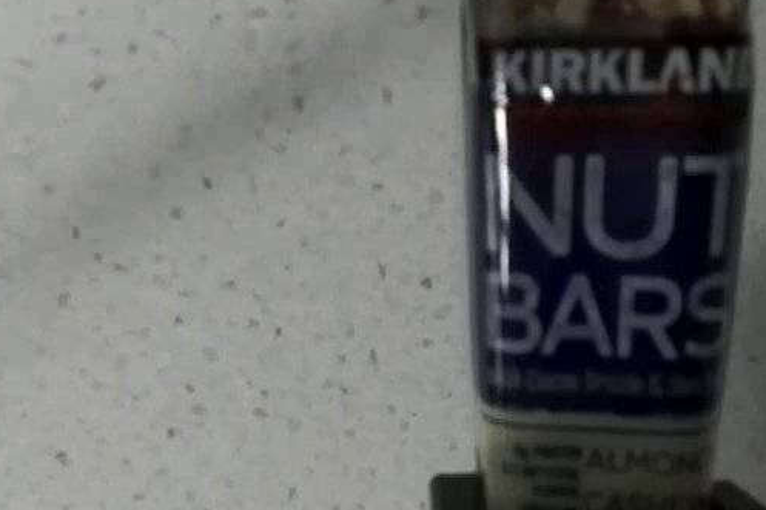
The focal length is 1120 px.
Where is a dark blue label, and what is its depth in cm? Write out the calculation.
Location: (606, 191)
Opposite edges: (606, 415), (613, 48)
Span in the image = √((613 − 606)² + (415 − 48)²) = 367 px
Real span ≈ 4.3 cm
Distance = focal length × real span ÷ span in the image = 1120 × 4.3 ÷ 367 = 13.1 cm
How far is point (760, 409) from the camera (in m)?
0.238
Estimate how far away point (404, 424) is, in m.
0.241
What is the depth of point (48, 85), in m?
0.211
